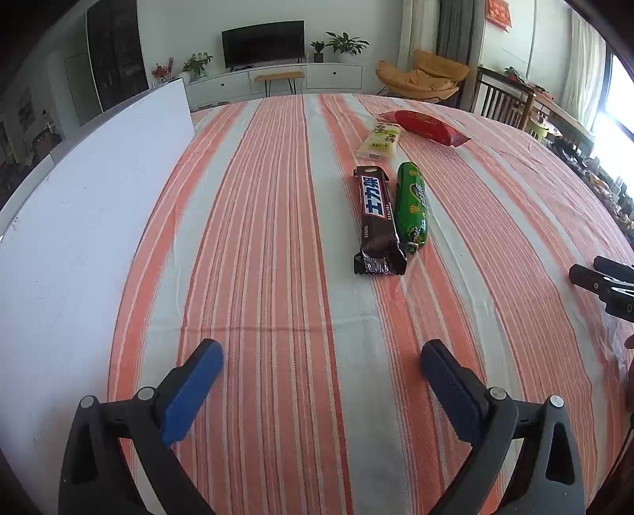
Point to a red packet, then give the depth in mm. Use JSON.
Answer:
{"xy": [426, 127], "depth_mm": 252}

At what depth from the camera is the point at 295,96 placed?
0.394 meters

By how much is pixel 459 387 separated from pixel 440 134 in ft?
0.952

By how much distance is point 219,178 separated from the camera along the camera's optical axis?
20.4 cm

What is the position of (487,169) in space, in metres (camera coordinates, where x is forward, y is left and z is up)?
(0.233, -0.210, 0.130)

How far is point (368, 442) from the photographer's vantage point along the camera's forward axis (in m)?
0.086

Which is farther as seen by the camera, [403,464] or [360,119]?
[360,119]

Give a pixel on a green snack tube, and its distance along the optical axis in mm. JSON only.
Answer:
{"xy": [413, 206], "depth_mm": 145}

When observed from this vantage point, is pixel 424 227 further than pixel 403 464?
Yes

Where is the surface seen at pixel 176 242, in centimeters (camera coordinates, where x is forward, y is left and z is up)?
(15.6, 10.6, 2.2)

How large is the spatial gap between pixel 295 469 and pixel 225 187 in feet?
0.692

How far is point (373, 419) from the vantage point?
9.3 cm

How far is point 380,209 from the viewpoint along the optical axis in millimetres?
146

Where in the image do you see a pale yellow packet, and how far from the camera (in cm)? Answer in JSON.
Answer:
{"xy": [380, 145], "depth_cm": 21.8}

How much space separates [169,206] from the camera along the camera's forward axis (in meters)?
0.183

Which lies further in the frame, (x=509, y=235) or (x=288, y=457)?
(x=509, y=235)

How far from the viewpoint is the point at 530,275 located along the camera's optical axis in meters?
0.138

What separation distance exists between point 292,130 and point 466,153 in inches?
9.08

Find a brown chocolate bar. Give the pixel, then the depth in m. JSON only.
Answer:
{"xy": [377, 218], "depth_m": 0.142}

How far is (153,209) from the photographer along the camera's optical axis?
0.183 m

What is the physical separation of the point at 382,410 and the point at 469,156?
1.021ft

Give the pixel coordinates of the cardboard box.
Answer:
(79, 222)
